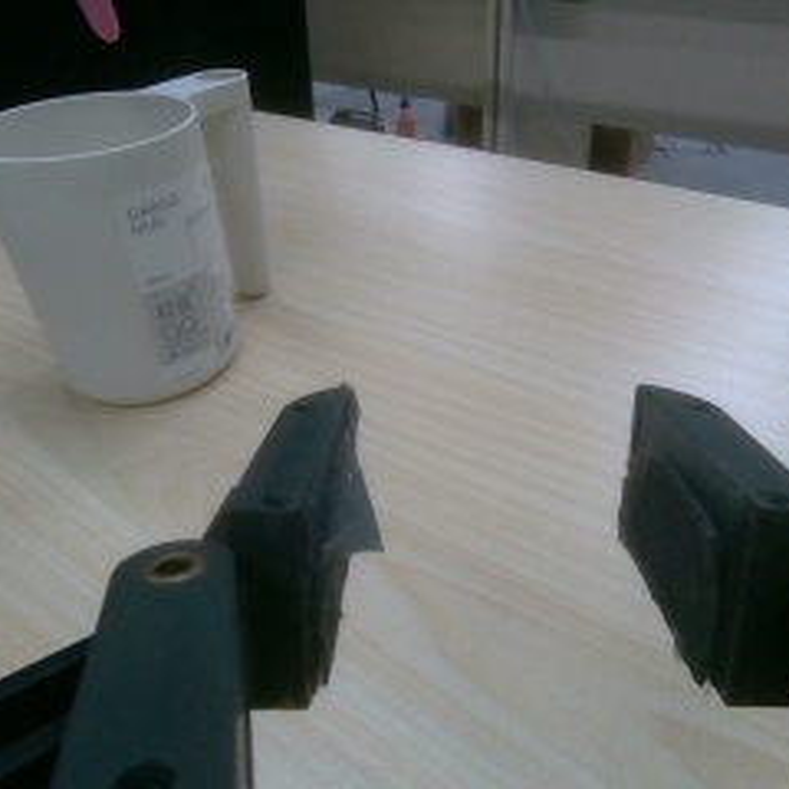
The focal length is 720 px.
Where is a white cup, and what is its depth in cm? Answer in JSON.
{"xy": [113, 172], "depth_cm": 21.8}
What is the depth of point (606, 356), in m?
0.292
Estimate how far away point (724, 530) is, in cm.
7.5
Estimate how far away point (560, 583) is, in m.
0.201
